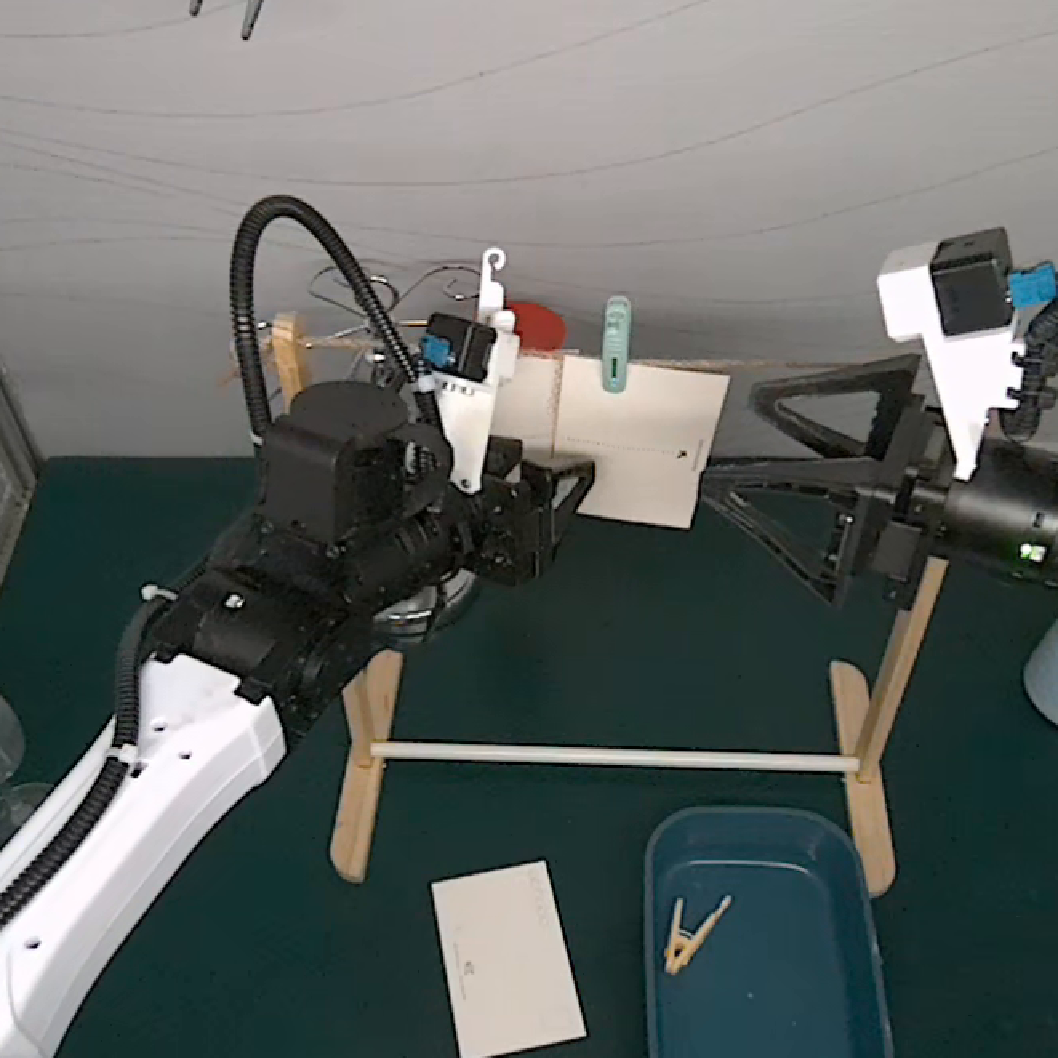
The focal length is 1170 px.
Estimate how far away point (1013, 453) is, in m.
0.493
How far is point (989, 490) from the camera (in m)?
0.485
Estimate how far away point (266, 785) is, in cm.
54.1
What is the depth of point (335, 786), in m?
0.982
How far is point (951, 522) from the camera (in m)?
0.493
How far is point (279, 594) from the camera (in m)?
0.560
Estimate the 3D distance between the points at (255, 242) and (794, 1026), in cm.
66.3
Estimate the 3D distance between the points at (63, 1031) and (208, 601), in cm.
19.2
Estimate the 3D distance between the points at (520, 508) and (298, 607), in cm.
14.3
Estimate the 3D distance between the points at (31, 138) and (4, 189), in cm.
6.7
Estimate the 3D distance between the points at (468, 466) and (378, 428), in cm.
9.6
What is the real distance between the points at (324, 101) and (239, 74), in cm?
6.9
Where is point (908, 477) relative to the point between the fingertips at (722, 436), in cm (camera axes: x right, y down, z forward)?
6.4, 2.5, -7.3
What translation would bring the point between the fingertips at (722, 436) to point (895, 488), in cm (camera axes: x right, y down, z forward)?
5.5, 3.1, -8.4
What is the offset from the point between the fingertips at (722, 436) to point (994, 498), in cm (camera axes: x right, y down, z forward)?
10.3, 3.3, -6.1
